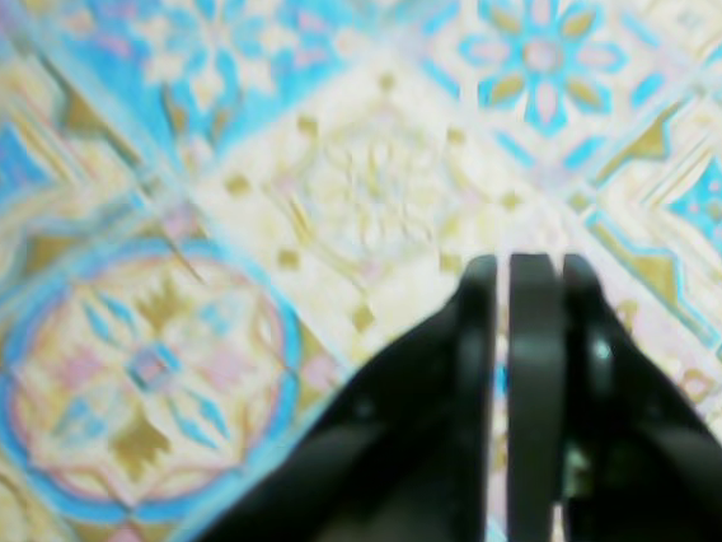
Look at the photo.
**Question:** From the camera's point of view, which is nearer: the point at (22,377) or the point at (620,0)?
**Answer:** point at (22,377)

**Question:** Less than 40 cm from the camera: is that where the point at (317,79) is? Answer yes or no.
**Answer:** Yes

**Question:** Work out which of the point at (47,513) and the point at (83,265) is closer to the camera.
**Answer:** point at (47,513)

**Question:** Is the point at (263,46) farther from the camera than the point at (304,336), or is it the other way around?
**Answer:** point at (263,46)

**Question:** How far do you reckon the point at (22,377) is from the point at (83,265) (centimeters)?
**Answer:** 3.9

**Question:** How much is the distance from the point at (304,336) to the point at (620,0) (centimeters)?
**Answer:** 18.7

